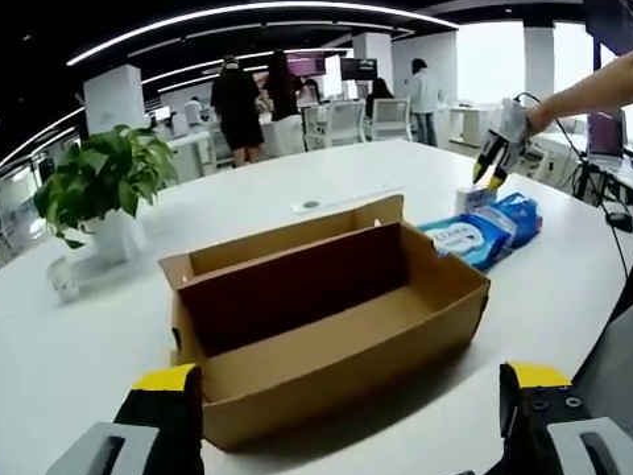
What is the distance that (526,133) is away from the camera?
37.6cm

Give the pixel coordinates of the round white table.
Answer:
(40, 367)

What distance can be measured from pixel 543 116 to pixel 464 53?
19.647ft

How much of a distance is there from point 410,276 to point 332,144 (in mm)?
2646

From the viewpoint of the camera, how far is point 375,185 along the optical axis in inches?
28.94

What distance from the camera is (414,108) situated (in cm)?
335.0

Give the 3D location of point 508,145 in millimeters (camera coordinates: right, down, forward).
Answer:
(356, -180, 416)

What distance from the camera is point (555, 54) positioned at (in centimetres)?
258.6

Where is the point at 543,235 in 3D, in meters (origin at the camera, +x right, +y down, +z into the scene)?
(0.448, -0.008, 0.419)

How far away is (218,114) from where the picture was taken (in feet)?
8.50

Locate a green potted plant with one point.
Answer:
[104, 182]

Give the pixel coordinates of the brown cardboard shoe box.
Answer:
(323, 327)

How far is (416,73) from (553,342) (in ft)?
12.82

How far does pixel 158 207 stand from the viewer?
2.755 ft

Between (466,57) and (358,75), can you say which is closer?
(358,75)

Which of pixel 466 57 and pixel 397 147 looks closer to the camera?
pixel 397 147

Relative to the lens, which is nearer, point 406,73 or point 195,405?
point 195,405

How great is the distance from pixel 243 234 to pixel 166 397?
0.51 metres

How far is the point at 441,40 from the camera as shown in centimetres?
467.1

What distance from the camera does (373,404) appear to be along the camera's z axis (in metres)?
0.23
